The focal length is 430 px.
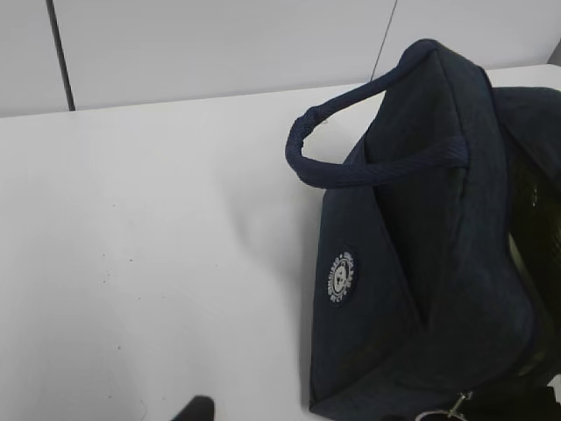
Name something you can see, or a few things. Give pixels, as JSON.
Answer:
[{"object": "round white logo", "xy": [337, 278]}]

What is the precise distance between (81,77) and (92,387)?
25.1 centimetres

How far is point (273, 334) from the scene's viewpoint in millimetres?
311

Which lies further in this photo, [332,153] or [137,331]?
[332,153]

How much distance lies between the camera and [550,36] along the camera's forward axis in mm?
599

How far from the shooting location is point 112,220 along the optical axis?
13.71 inches

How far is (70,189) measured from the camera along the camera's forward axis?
0.359 m

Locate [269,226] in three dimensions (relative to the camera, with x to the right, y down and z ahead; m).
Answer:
(-0.009, 0.026, 0.362)

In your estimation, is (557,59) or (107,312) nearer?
(107,312)

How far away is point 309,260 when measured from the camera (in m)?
0.349

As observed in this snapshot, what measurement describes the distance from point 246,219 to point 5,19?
0.234 metres

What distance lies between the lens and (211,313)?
316 millimetres

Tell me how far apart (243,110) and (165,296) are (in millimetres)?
205

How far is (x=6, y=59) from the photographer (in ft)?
1.124

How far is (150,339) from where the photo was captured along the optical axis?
30.3 cm

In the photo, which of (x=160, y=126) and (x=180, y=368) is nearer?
(x=180, y=368)

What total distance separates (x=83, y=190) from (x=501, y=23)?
51.9cm

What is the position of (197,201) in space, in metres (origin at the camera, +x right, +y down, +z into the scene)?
(-0.071, 0.004, 0.367)
